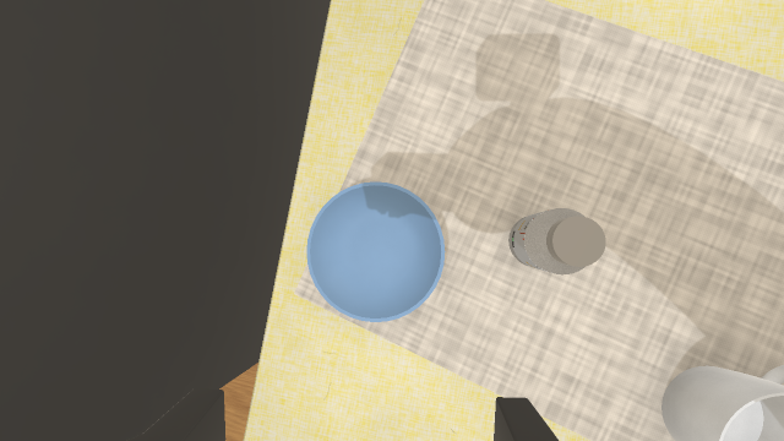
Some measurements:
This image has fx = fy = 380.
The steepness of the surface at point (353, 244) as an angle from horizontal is 0 deg.
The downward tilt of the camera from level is 82 deg.
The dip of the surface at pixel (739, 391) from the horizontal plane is 87 deg.
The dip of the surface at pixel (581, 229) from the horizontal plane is 0 deg.
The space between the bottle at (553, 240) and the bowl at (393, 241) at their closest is 0.055 m.
